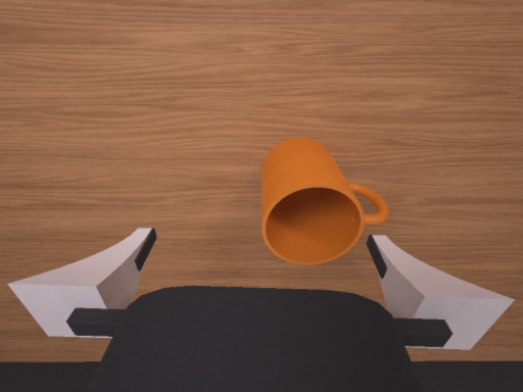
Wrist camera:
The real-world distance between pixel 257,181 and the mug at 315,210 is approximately 7.1 centimetres.
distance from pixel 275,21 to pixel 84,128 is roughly 21.1 centimetres
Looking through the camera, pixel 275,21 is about 22.4 centimetres away.
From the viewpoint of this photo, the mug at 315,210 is 29.1 centimetres away.
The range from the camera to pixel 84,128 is 27.1 centimetres.
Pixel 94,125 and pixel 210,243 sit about 18.5 centimetres from each other.
